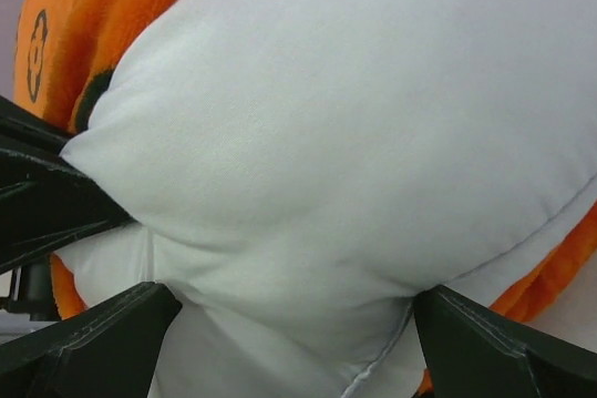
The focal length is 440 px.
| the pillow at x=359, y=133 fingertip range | 5.8 cm |
